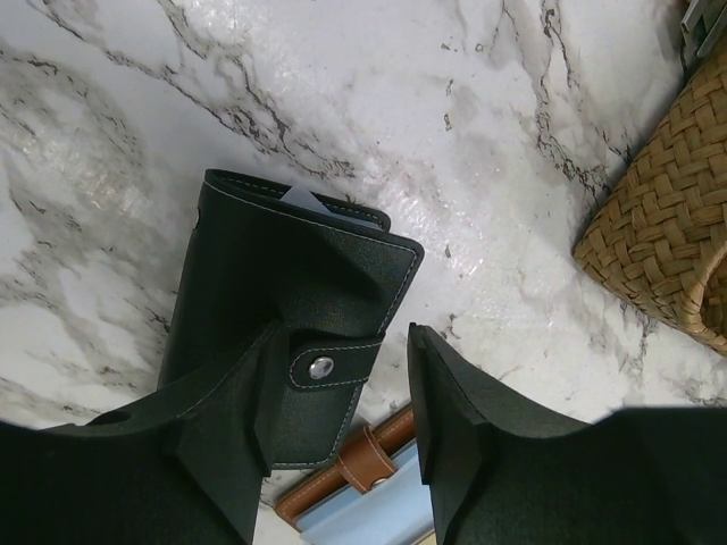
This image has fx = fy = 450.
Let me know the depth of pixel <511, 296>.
215 millimeters
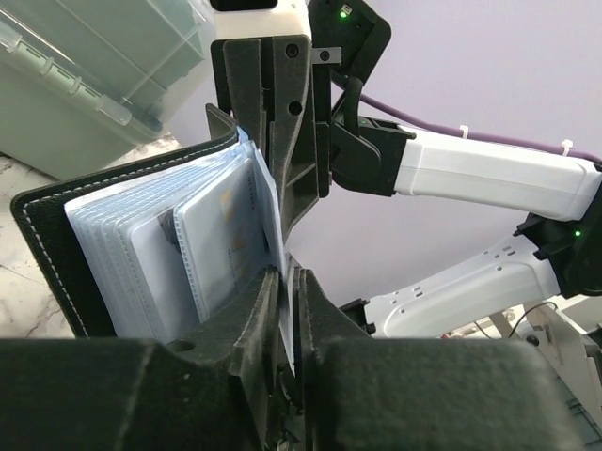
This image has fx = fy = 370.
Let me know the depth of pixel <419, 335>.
405 millimeters
